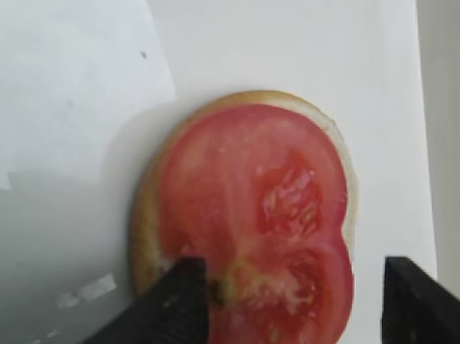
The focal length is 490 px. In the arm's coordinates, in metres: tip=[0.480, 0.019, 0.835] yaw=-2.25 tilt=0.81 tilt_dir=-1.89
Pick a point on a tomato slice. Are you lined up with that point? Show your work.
Tomato slice: at (256, 248)
Where the gripper would land if lowered vertically: (239, 273)
Gap right in the image ~ 0.006 m
Gap up in the image ~ 0.006 m
Image right, in the arm's axes = (cos(yaw), sin(yaw)) = (cos(-2.25), sin(-2.25)) = (-0.628, -0.778)
Image up, in the arm's axes = (-sin(yaw), cos(yaw)) = (0.778, -0.628)
Move = gap right * image right + gap up * image up = 0.006 * (-0.628, -0.778) + 0.006 * (0.778, -0.628) = (0.001, -0.008) m
New position = tip + move = (0.480, 0.019) + (0.001, -0.008) = (0.481, 0.011) m
Distance to move = sqrt(0.001**2 + (-0.008)**2) = 0.008 m
Lined up (within 0.02 m)? 0.008 < 0.02, so yes
